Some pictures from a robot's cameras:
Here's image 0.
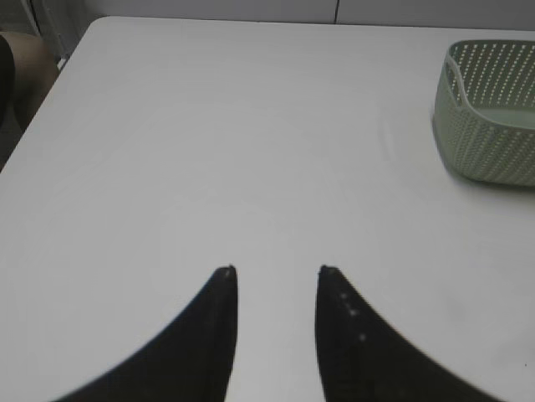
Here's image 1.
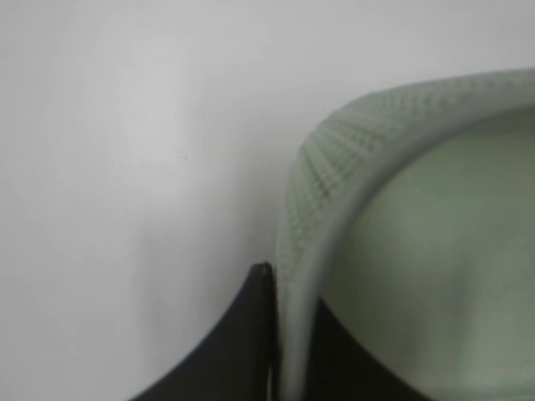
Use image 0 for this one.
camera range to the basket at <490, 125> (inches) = 15.6
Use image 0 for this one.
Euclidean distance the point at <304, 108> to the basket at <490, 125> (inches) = 8.8
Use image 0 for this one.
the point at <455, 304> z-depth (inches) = 14.3
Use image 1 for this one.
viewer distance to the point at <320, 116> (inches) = 8.3
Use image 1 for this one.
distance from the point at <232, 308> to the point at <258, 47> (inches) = 5.9
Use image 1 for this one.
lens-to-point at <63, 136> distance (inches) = 7.8
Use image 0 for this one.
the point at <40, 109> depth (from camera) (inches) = 20.4
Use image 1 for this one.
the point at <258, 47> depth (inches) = 8.0
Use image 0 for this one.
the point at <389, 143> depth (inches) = 19.7
